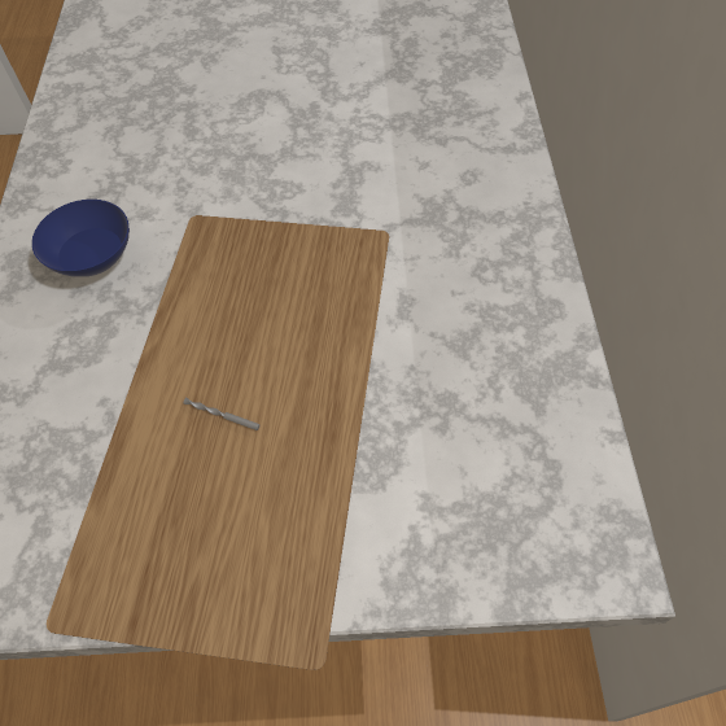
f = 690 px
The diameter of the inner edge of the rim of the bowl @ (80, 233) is 8.6 centimetres.
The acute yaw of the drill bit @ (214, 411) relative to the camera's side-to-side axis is 22 deg.
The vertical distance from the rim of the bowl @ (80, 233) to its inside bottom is 2.5 centimetres.
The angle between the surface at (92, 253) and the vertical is 90 deg.
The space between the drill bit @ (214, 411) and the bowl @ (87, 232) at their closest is 15.3 centimetres.
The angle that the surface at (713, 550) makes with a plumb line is 0 deg.
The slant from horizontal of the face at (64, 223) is 59 deg.
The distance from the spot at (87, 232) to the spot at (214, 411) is 24.6 centimetres.
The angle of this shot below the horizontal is 58 deg.
